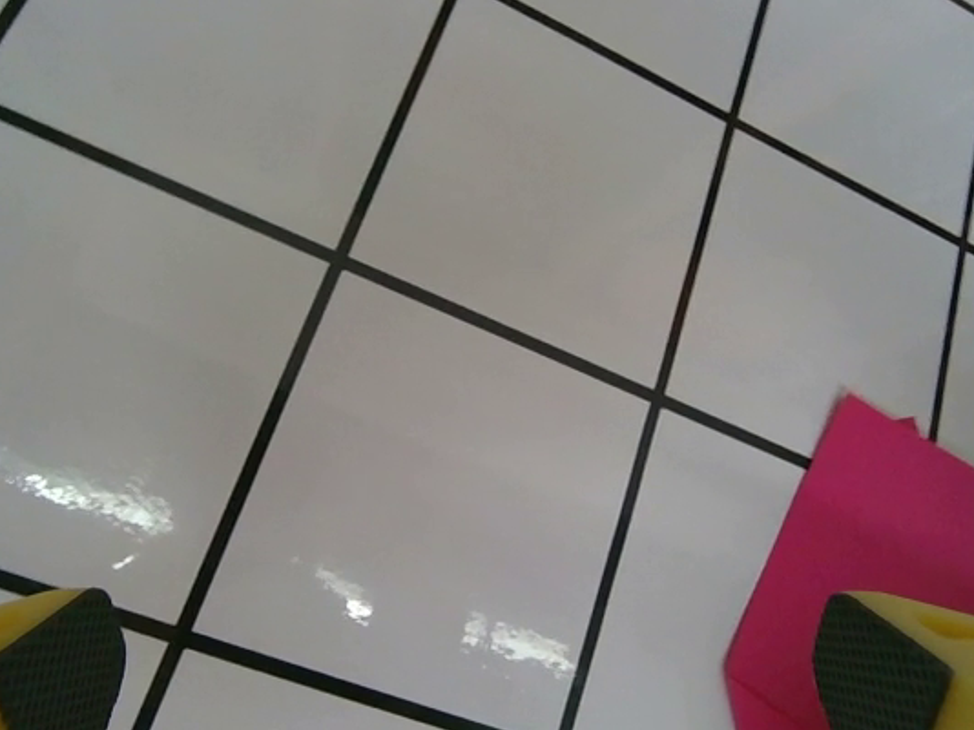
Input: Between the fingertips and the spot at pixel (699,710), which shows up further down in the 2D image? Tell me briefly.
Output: The spot at pixel (699,710) is further down in the 2D image.
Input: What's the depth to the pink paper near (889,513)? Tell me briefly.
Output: It's 22.6 centimetres away.
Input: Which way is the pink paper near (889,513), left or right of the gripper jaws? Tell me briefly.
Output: Easy: right.
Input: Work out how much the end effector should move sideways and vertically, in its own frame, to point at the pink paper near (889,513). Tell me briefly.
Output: It's 13.4 centimetres to the right and 7.1 centimetres down.
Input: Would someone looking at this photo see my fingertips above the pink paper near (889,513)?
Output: No.
